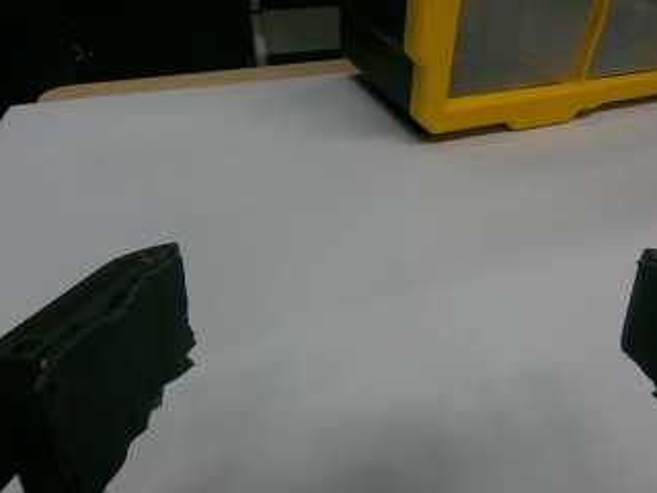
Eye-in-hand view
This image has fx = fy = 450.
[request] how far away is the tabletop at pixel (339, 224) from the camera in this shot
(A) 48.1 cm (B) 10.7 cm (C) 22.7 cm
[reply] C
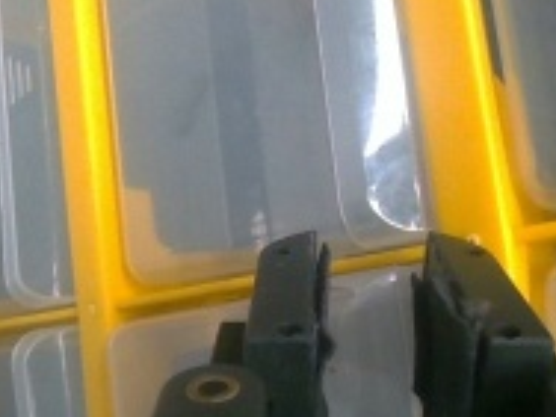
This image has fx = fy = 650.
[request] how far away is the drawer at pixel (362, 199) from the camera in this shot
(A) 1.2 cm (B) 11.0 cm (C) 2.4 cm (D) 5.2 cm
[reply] B
